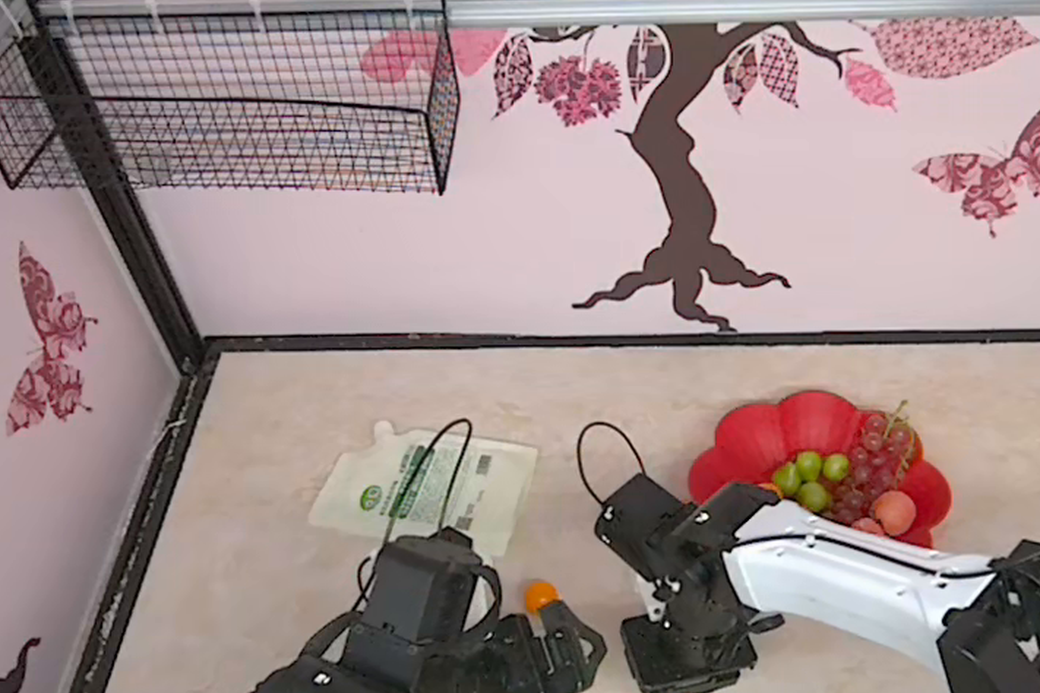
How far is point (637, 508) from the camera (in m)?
0.801
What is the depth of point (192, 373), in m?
1.251
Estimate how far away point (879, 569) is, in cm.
62.4
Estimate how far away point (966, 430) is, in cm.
114.6
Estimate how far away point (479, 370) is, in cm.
121.3
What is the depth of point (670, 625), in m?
0.828
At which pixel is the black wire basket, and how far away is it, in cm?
(192, 103), 122.1 cm
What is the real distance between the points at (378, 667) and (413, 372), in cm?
62.5
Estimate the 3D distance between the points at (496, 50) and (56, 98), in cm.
40.8
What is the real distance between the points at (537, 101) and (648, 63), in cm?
11.7
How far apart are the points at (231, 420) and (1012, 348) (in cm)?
88.7
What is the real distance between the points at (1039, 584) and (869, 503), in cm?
47.3
